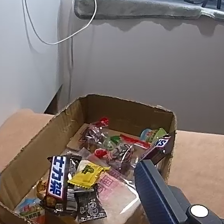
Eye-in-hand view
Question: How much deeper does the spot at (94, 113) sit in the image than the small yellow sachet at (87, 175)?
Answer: 7.0 in

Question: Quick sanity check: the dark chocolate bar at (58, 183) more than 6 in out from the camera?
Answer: yes

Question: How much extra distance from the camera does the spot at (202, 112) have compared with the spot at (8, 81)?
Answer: 17.3 in

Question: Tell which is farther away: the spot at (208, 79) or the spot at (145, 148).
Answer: the spot at (208, 79)

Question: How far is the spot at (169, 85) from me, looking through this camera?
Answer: 33.3 in

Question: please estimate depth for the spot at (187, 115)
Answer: 35.4 in

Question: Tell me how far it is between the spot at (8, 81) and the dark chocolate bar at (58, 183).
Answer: 11.3 in

